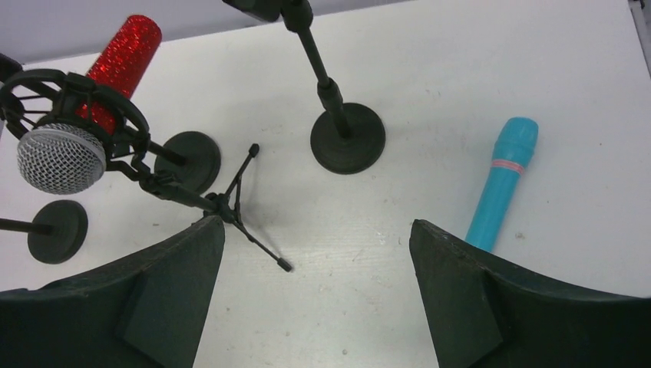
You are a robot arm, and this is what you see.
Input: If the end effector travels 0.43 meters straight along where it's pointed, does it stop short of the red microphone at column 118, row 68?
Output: nope
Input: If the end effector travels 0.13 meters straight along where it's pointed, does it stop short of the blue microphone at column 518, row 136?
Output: yep
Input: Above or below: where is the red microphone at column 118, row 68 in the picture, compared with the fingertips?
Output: In the picture, the red microphone at column 118, row 68 is above the fingertips.
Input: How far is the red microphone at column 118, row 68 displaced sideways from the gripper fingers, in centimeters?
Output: 18.8 centimeters to the left, approximately.
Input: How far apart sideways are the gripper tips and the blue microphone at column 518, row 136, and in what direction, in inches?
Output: Looks like 9.5 inches to the right.
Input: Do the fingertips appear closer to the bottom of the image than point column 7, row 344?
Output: Nope.
